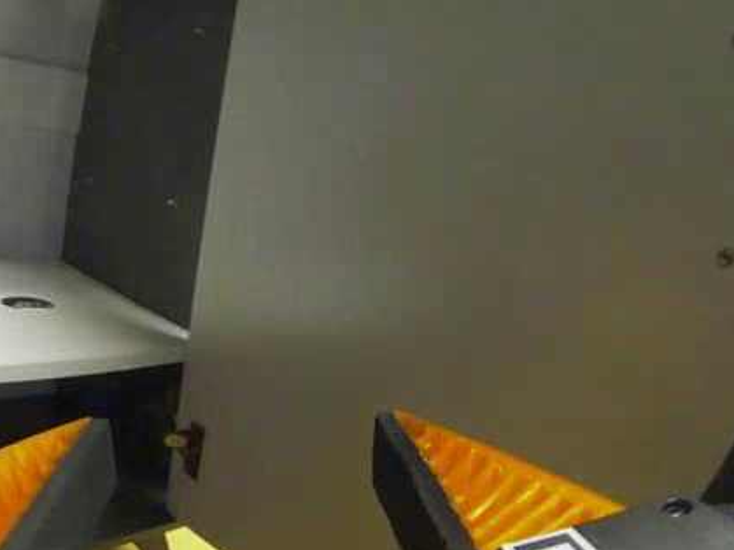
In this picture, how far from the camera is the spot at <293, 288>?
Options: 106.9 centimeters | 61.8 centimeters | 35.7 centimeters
35.7 centimeters

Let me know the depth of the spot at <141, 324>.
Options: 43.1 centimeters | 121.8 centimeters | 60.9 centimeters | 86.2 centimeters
43.1 centimeters

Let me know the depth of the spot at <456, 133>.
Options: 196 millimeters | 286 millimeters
286 millimeters

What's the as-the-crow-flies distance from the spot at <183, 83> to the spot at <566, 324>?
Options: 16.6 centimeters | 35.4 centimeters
35.4 centimeters

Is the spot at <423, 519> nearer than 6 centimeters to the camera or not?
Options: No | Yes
No

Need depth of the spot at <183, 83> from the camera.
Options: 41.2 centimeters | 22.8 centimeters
41.2 centimeters

